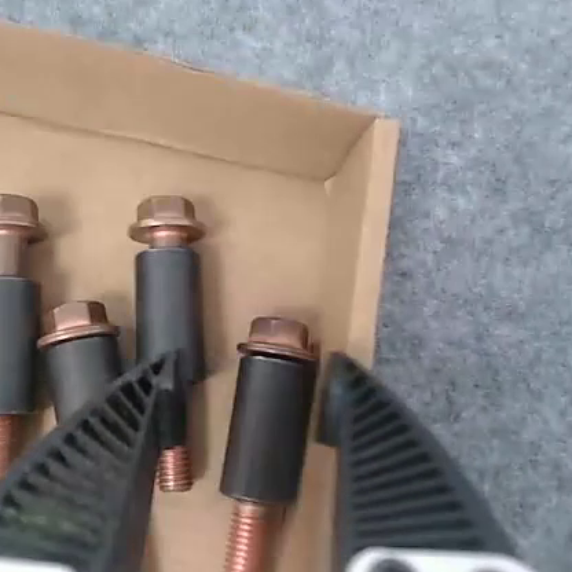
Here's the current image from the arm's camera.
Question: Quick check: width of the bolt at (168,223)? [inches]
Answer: Approx. 0.8 inches.

